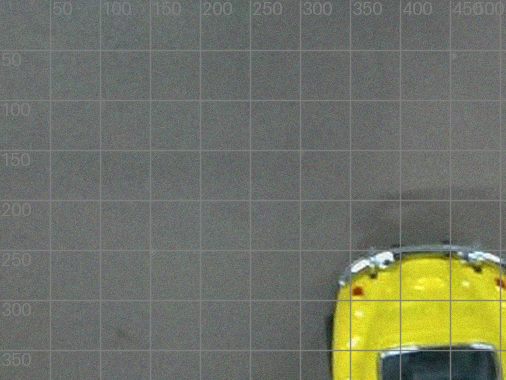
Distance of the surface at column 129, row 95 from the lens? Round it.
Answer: about 20 centimeters
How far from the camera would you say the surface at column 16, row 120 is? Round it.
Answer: about 20 centimeters
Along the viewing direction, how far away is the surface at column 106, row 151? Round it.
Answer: about 20 centimeters
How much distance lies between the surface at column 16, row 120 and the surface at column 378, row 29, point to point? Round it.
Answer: about 9 centimeters
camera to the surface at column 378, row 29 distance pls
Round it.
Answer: about 19 centimeters
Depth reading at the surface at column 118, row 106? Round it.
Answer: about 20 centimeters
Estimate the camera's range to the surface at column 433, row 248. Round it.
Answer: about 19 centimeters
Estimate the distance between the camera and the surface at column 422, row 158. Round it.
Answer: about 19 centimeters
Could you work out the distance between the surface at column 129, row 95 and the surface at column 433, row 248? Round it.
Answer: about 8 centimeters
